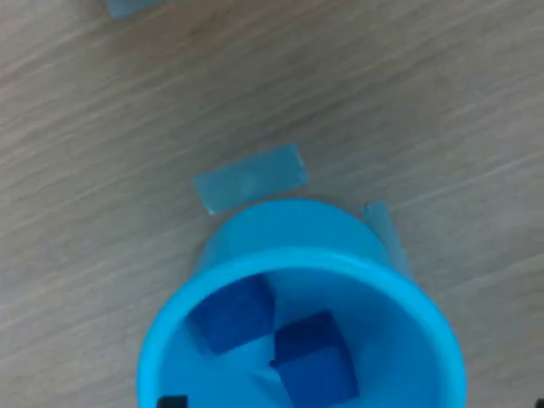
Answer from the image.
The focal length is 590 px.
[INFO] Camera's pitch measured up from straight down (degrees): 19
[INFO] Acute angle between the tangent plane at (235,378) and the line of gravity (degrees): 10
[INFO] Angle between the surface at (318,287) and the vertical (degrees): 88
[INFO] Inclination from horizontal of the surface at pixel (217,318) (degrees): 12
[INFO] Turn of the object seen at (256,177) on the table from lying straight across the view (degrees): 19
